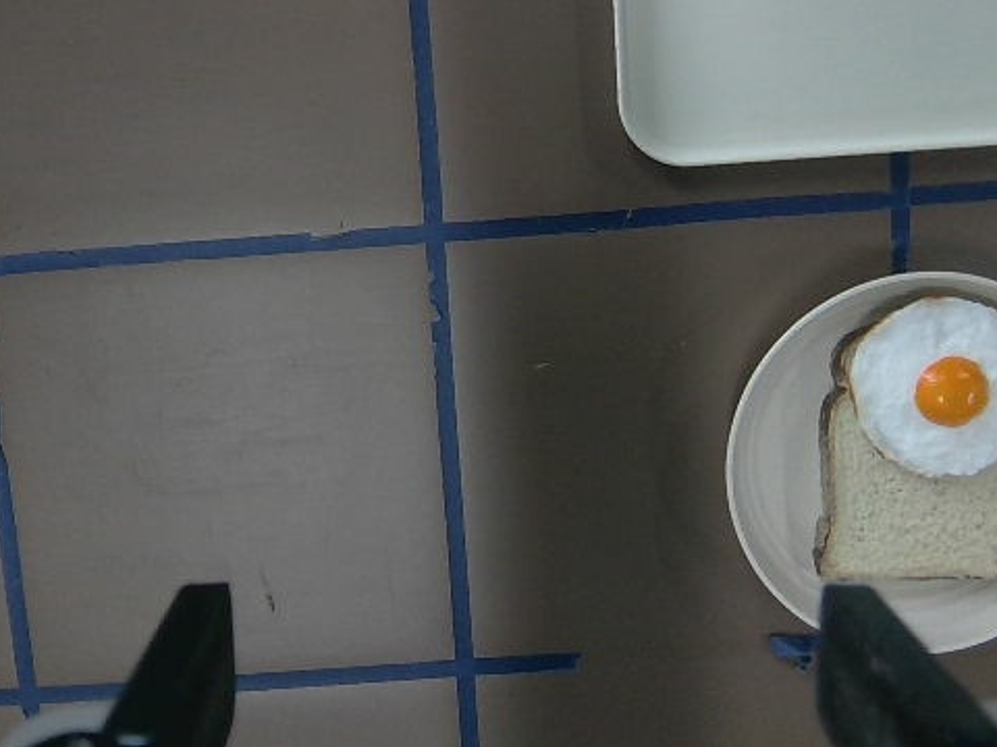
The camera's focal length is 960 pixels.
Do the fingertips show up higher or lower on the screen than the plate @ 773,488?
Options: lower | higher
lower

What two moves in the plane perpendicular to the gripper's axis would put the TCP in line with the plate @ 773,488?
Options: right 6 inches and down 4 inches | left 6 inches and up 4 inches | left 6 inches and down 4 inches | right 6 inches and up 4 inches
right 6 inches and down 4 inches

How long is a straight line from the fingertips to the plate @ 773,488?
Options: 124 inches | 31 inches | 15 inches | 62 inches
15 inches

